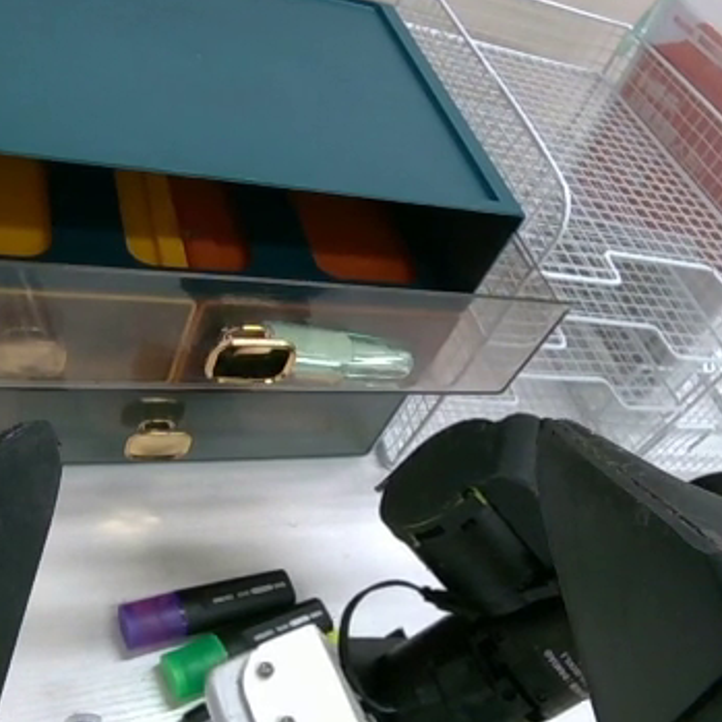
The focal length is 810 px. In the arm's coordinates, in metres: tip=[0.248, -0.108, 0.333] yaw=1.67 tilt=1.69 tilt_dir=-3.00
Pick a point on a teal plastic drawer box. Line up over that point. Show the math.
Teal plastic drawer box: at (48, 79)
Spot straight below the gripper: (177, 662)
Offset right in the image ≈ -0.096 m
Offset up in the image ≈ 0.256 m
Image right, in the arm's axes = (cos(yaw), sin(yaw)) = (cos(1.67), sin(1.67)) = (-0.099, 0.995)
Image up, in the arm's axes = (-sin(yaw), cos(yaw)) = (-0.995, -0.099)
Move = offset right · image right + offset up · image up = -0.096 · (-0.099, 0.995) + 0.256 · (-0.995, -0.099) = (-0.245, -0.121) m
Target = tip + move = (0.248, -0.108) + (-0.245, -0.121) = (0.003, -0.229) m
Length of the move = √((-0.245)² + (-0.121)²) = 0.273 m
Already lined up (within 0.02 m)? 0.273 ≥ 0.02, so no
